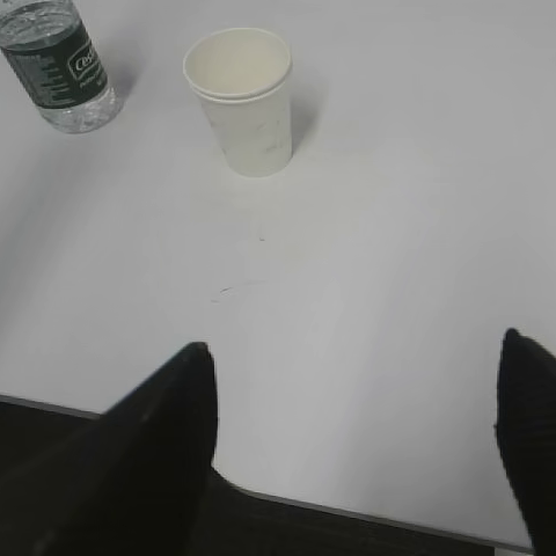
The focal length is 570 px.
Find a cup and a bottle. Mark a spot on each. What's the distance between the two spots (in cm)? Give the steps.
Cup: pixel (236, 68), depth ≈ 41.3 cm
Bottle: pixel (41, 35), depth ≈ 40.1 cm
Gap across the image ≈ 13.6 cm
Depth gap = 41.3 − 40.1 = 1.2 cm
Distance = √(gap across the image² + depth gap²) = √(13.6² + 1.2²) = 13.7 cm
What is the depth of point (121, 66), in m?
0.529
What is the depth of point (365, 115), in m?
0.491
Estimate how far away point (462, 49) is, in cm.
54.3
